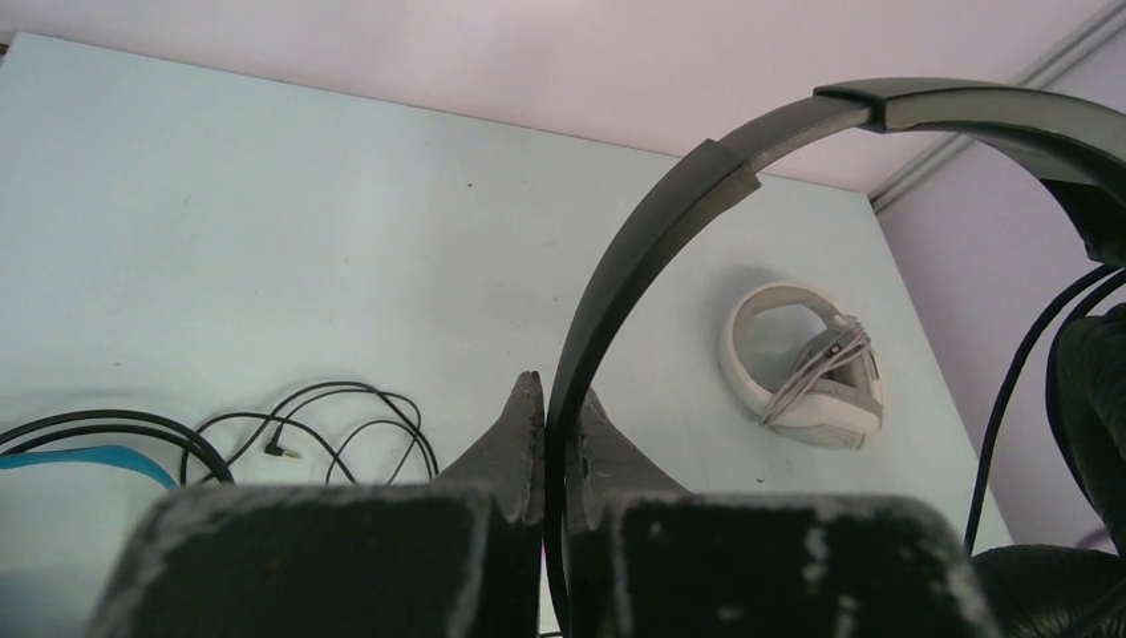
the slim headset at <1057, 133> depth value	9 cm
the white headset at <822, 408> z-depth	59 cm
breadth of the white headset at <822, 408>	20 cm
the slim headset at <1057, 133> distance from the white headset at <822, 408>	55 cm
